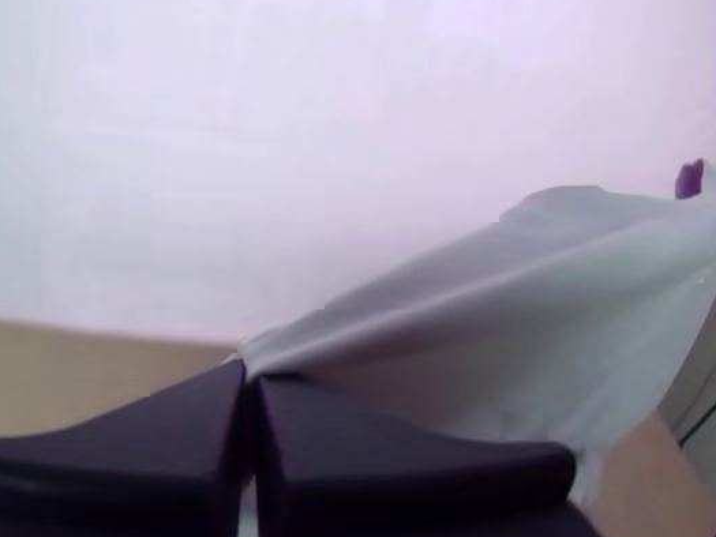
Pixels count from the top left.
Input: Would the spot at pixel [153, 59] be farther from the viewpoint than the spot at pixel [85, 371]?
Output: no
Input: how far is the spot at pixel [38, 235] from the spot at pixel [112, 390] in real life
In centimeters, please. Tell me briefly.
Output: I get 17 centimetres.
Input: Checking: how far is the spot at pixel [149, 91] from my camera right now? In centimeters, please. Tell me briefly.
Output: Estimated at 35 centimetres.
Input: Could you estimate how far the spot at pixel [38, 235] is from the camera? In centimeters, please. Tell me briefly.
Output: Approximately 38 centimetres.
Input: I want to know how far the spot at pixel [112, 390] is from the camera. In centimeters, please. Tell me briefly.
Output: Looks like 40 centimetres.
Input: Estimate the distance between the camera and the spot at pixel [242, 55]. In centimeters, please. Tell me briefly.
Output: 36 centimetres.
